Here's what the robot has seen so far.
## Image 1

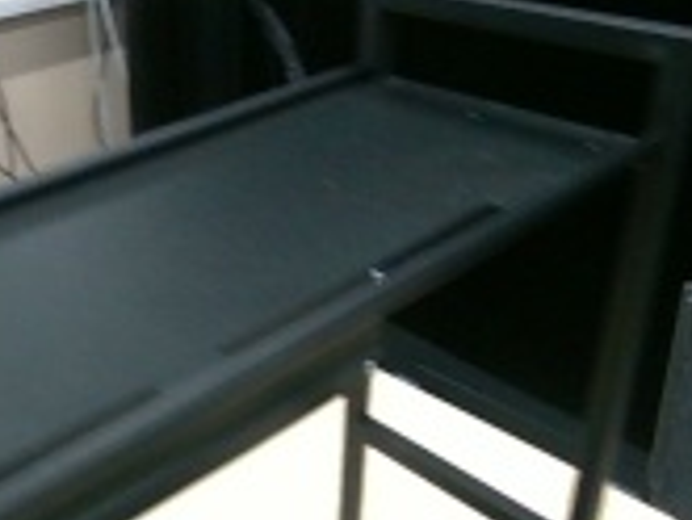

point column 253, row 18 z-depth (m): 1.51
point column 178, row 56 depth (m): 1.47
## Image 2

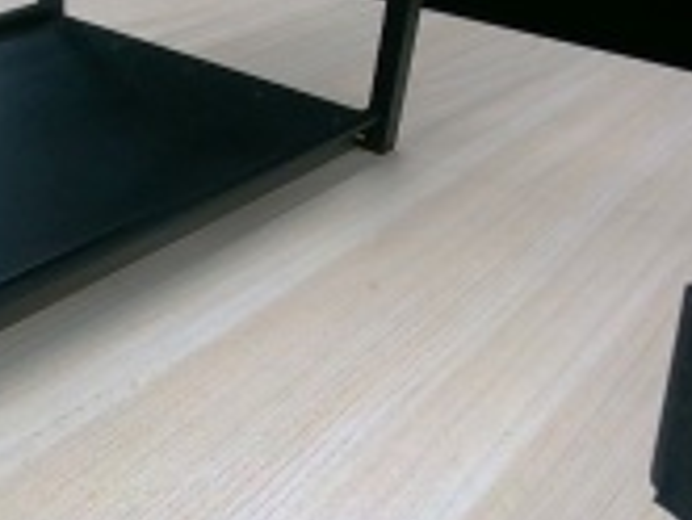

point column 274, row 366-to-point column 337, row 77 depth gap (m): 0.21
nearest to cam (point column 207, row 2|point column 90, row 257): point column 90, row 257
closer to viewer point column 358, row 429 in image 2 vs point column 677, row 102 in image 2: point column 358, row 429 in image 2
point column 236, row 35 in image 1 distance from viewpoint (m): 1.45
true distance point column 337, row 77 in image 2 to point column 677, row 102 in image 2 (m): 0.15
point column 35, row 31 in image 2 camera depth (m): 0.41
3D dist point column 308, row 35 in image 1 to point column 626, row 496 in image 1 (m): 0.96
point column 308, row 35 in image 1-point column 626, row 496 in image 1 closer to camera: point column 626, row 496 in image 1
